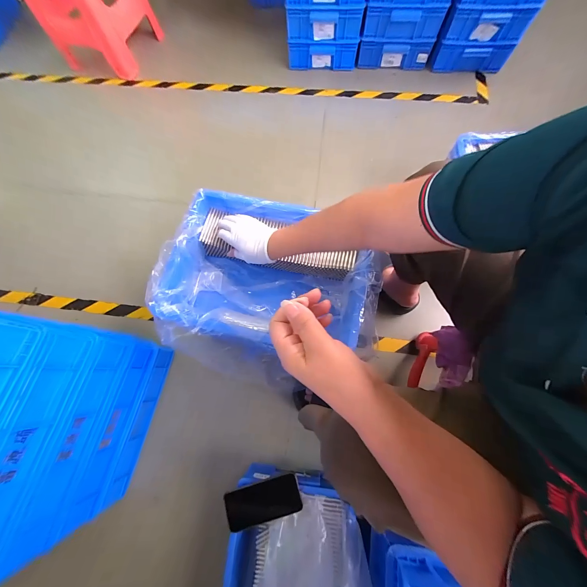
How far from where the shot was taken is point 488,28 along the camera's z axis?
36.86 inches

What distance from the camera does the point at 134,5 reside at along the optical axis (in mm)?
1026

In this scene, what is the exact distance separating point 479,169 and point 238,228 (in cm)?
42.6

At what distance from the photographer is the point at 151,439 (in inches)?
31.08

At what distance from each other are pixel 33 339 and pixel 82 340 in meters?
0.090

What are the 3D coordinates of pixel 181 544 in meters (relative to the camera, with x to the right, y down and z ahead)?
(-0.259, 0.578, 0.583)

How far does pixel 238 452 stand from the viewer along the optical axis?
80.4cm

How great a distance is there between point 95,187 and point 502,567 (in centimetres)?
120.5

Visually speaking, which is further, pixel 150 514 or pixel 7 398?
pixel 150 514

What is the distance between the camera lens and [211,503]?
2.222 ft

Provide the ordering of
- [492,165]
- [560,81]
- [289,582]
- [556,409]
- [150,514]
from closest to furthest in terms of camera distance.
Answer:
[556,409], [492,165], [289,582], [150,514], [560,81]

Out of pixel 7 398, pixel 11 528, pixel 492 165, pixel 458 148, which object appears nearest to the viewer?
pixel 492 165

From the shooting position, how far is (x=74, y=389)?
1.562ft

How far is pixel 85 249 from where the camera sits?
94.6 cm

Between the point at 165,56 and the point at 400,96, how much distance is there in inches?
45.45

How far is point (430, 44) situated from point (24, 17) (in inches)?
73.27

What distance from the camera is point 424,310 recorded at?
73.4 centimetres

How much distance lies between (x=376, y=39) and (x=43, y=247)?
1465 millimetres

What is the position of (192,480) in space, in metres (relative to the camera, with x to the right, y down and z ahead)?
(-0.289, 0.535, 0.725)

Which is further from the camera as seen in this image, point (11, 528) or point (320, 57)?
point (320, 57)

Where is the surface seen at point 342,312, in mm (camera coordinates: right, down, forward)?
(111, 44, 578)

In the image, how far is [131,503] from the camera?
0.645 metres

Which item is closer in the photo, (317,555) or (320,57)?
(317,555)
